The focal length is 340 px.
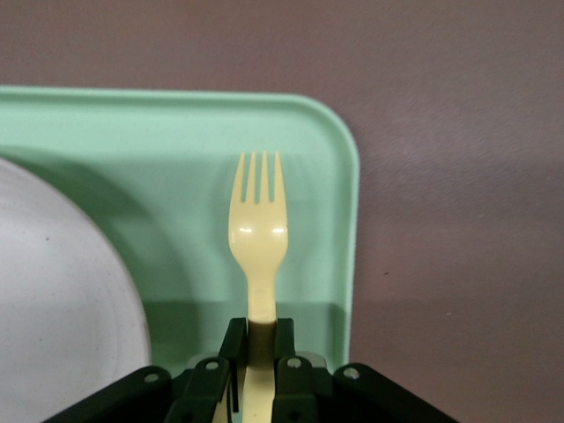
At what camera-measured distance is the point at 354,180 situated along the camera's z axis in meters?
0.162

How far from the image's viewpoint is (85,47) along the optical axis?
164 millimetres

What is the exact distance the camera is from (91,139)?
0.166 m

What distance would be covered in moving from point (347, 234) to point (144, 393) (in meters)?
0.107

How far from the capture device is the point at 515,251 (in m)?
0.178

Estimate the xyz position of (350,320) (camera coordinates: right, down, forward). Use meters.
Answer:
(0.033, 0.054, 0.171)

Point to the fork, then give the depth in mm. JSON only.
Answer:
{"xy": [257, 220], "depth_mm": 153}

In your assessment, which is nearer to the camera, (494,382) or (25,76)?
(25,76)

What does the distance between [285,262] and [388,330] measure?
0.223ft

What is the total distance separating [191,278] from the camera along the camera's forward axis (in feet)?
0.572

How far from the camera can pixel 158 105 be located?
0.164 metres

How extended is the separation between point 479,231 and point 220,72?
15.5 centimetres

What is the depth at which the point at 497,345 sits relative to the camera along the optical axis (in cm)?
18.4

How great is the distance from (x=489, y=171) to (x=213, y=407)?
0.545ft

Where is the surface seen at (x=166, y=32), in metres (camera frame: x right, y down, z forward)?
(-0.057, -0.088, 0.164)

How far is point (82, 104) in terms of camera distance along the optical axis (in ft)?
0.537
